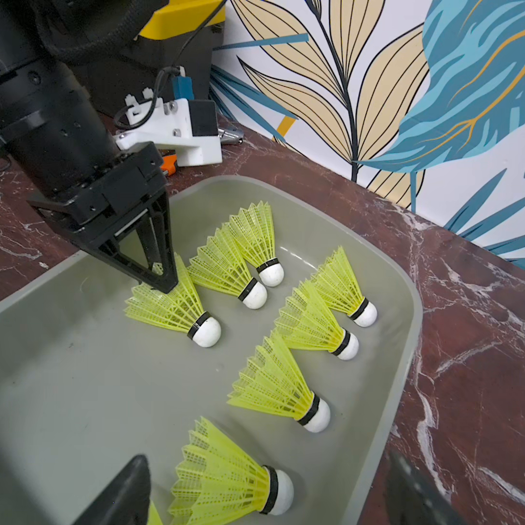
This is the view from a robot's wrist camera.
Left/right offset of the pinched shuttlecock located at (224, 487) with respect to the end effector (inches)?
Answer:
left: 1.0 in
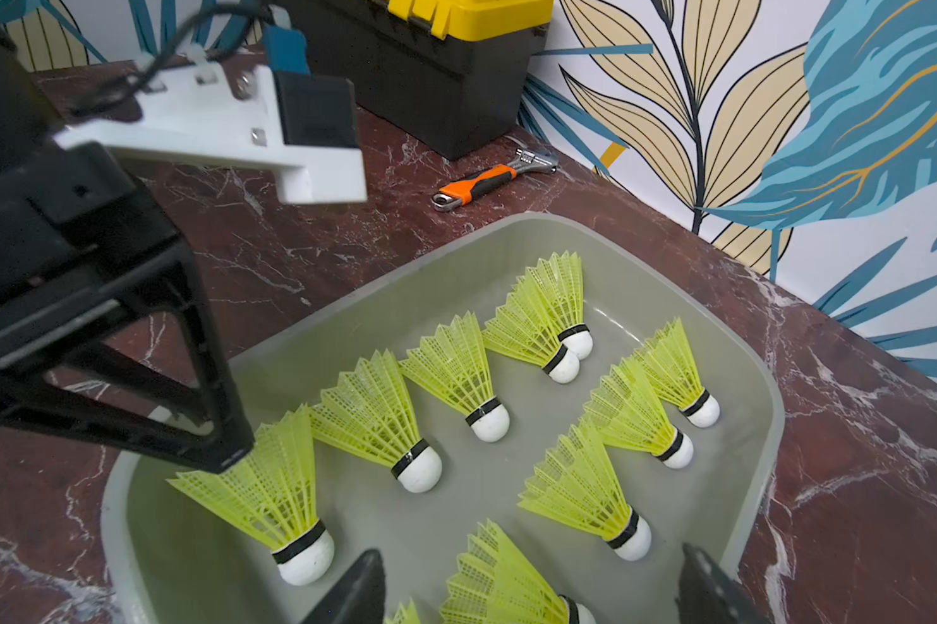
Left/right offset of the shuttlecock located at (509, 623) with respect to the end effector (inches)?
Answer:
left: 0.4 in
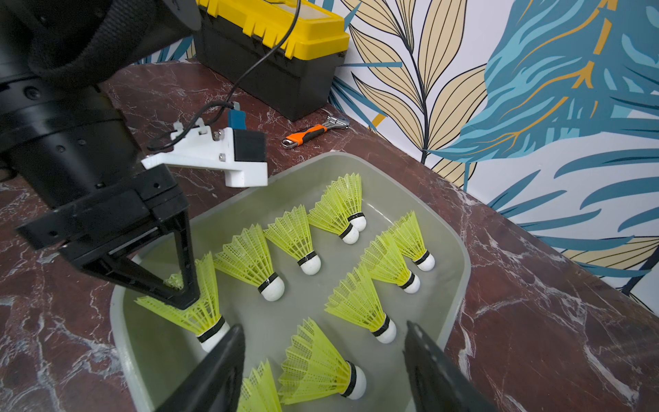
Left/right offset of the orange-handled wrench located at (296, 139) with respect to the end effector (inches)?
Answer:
left: 2.3 in
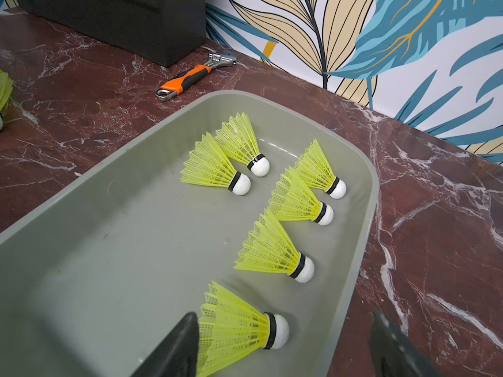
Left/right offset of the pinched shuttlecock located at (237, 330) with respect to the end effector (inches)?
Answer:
left: 1.5 in
